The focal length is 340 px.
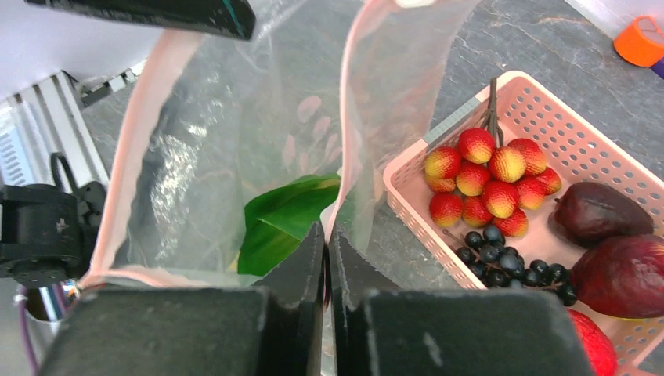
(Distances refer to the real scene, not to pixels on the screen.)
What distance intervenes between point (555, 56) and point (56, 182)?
0.717m

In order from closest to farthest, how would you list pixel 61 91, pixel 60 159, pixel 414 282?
pixel 414 282 → pixel 60 159 → pixel 61 91

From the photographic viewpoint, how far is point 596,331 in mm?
309

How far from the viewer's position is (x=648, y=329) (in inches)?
13.10

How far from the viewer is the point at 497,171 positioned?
0.350 m

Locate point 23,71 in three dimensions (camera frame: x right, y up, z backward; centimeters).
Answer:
(-45.9, 17.6, -50.3)

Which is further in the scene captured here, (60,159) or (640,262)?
(60,159)

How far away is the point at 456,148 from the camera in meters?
0.377

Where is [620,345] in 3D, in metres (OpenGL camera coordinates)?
(0.293, -0.158, -0.339)

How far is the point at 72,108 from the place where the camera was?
505 millimetres

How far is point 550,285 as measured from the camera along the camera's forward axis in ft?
1.186

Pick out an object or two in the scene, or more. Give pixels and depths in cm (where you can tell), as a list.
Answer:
- pink basket (580,150): 37.3 cm
- dark red apple (622,274): 28.8 cm
- zipper (344,117)

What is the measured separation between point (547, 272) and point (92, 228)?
51.7 cm

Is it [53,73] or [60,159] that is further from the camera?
[53,73]

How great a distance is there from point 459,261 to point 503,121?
227 millimetres

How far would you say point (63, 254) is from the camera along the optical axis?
31.3cm

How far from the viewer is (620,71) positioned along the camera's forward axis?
1.517 feet

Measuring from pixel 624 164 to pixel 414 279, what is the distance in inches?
9.67
